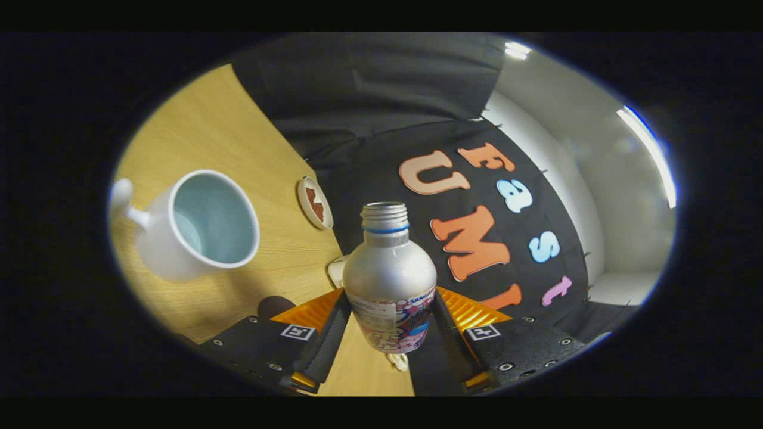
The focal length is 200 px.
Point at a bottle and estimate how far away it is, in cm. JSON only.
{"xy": [390, 273], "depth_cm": 10.7}
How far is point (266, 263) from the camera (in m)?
0.23
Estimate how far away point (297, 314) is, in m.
0.10
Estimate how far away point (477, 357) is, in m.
0.06
